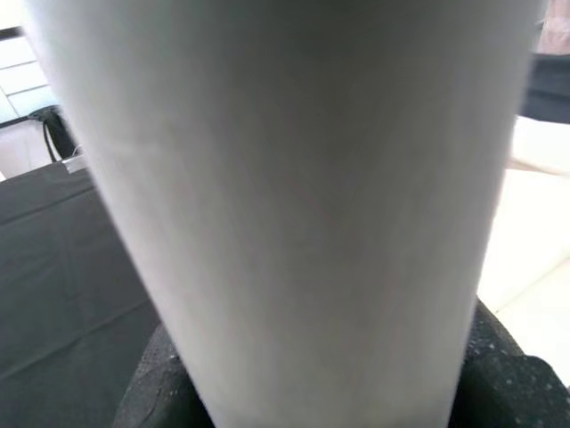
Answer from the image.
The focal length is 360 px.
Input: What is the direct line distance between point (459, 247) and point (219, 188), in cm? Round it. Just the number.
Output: 3
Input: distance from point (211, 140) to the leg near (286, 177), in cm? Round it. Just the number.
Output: 1
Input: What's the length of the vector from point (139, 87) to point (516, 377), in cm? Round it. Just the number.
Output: 7
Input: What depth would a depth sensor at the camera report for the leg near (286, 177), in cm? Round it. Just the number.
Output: 5
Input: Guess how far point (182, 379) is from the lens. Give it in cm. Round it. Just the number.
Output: 6
